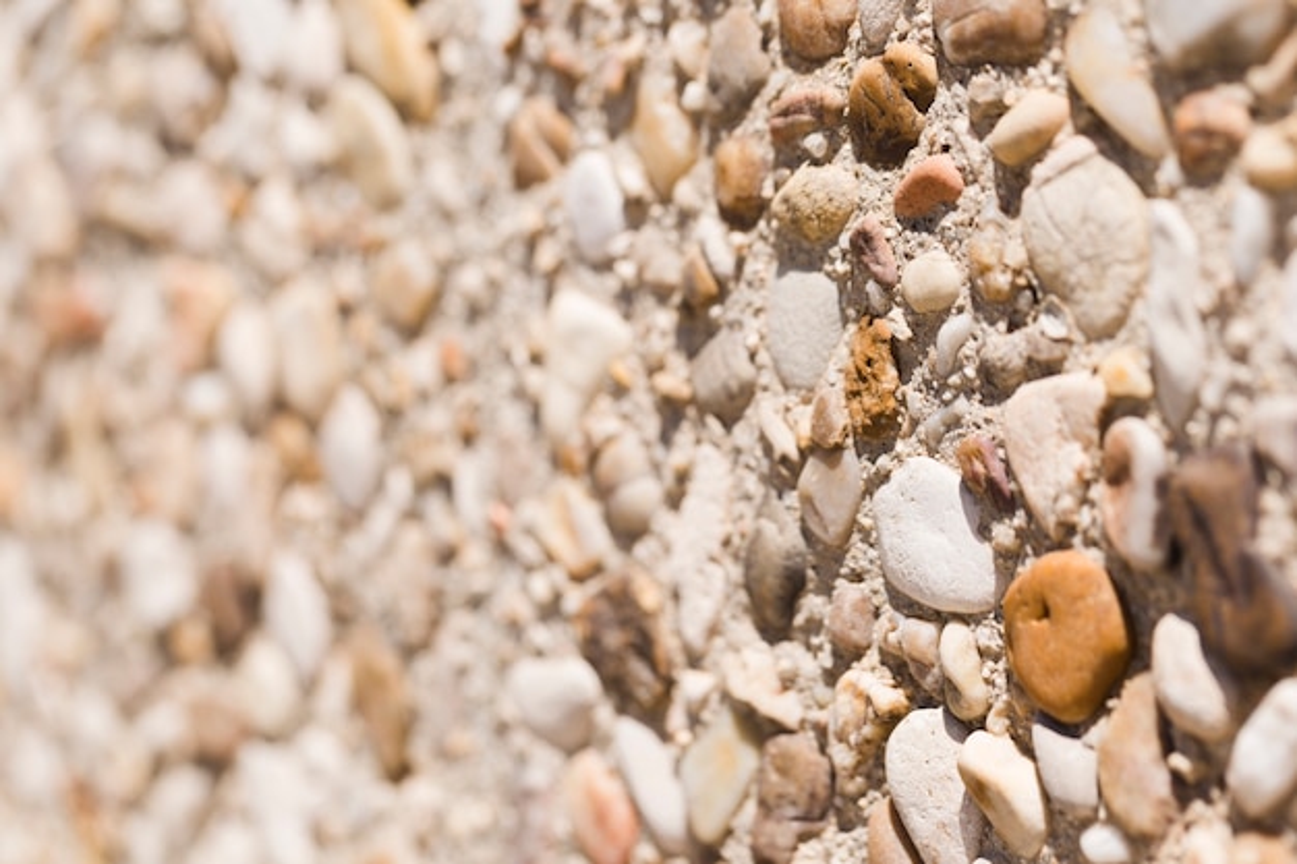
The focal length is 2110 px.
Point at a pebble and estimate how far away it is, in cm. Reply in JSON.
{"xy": [1086, 235], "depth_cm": 23.3}
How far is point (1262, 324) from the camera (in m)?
0.215
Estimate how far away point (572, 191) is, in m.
0.314
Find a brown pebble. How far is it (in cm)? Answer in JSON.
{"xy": [1065, 635], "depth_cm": 23.7}
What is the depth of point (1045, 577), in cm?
24.0
